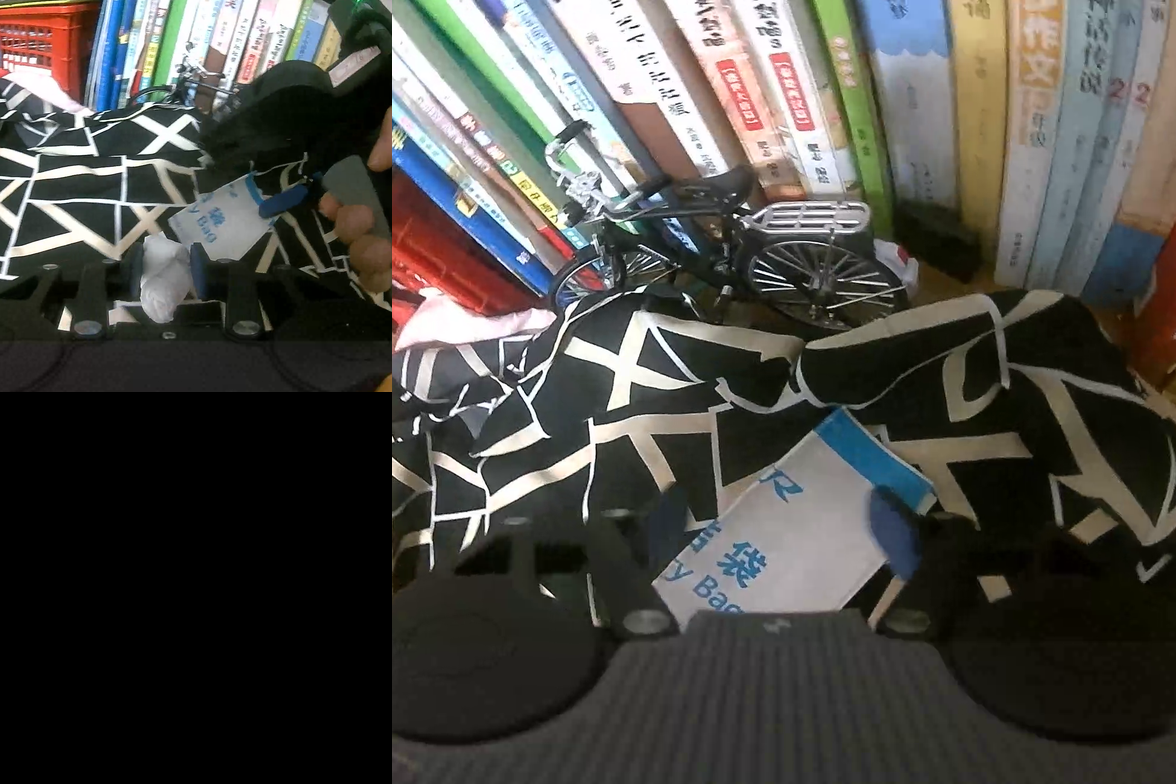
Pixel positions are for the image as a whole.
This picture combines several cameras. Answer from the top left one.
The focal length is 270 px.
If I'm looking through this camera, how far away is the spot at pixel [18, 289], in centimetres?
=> 7.0 cm
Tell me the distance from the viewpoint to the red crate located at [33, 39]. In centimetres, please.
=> 24.9 cm
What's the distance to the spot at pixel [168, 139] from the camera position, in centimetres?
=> 27.2 cm
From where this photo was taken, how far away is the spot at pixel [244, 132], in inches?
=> 5.9 in
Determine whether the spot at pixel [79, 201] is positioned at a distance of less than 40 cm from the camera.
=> yes
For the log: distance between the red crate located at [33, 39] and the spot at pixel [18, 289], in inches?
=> 12.6 in
